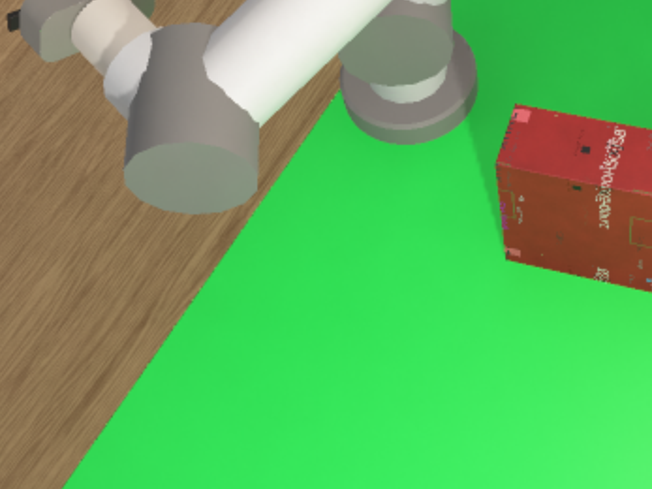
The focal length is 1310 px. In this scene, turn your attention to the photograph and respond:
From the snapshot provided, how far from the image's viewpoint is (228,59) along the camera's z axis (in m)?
1.024

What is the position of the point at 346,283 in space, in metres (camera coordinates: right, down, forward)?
(0.020, 0.037, 1.251)

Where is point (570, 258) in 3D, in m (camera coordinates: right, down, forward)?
(0.223, 0.013, 1.187)

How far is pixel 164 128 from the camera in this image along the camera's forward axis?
1001 mm

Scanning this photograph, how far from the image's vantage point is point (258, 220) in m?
1.302

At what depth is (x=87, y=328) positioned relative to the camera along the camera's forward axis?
6.568 feet

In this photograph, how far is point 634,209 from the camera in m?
1.075

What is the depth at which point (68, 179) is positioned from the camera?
7.037 feet

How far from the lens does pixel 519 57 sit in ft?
4.416

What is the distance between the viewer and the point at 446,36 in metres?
1.180

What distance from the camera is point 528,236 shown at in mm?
1176

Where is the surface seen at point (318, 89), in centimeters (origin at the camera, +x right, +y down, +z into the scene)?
(-1.2, -25.5, 214.9)
